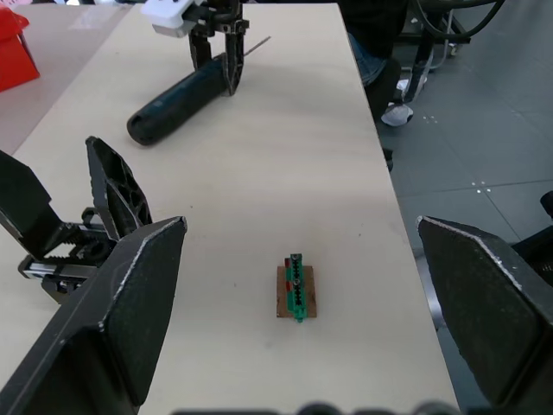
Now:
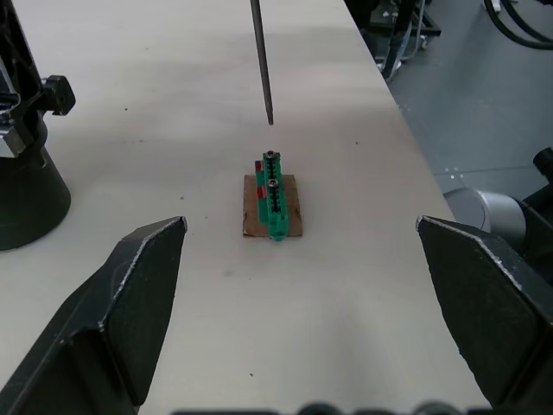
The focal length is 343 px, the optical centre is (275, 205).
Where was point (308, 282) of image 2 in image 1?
[320, 354]
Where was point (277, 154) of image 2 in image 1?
[300, 255]
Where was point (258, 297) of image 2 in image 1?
[287, 365]
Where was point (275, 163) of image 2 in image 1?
[298, 263]
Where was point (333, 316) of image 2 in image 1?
[335, 380]
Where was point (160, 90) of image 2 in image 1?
[212, 185]
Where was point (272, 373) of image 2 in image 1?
out of view
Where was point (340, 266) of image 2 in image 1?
[342, 342]
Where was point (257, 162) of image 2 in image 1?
[286, 260]
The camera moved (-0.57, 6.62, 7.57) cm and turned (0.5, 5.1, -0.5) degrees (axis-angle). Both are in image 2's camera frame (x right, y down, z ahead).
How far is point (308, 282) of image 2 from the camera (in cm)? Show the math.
Same point in image 1: (320, 354)
Lens distortion: small
Without the rotation = (320, 354) rotated by (-0.5, -5.1, 0.5) degrees = (288, 357)
Disparity in y = 357 − 282 = 75 px
Pixels from centre = 357 − 205 = 152 px
Depth = (focal length × move down − pixels from centre × move ahead) ÷ disparity = (343 × 6.62 − 152 × 7.57) ÷ 75 = (2270.66 − 1150.64) ÷ 75 = 1120.02 ÷ 75 = 14.9 cm
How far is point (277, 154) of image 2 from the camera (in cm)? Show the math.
Same point in image 1: (300, 255)
Lens distortion: small
Without the rotation = (300, 255) rotated by (-0.5, -5.1, 0.5) degrees = (269, 258)
Disparity in y = 258 − 154 = 104 px
Pixels from centre = 258 − 205 = 53 px
Depth = (focal length × move down − pixels from centre × move ahead) ÷ disparity = (343 × 6.62 − 53 × 7.57) ÷ 104 = (2270.66 − 401.21) ÷ 104 = 1869.45 ÷ 104 = 18.0 cm
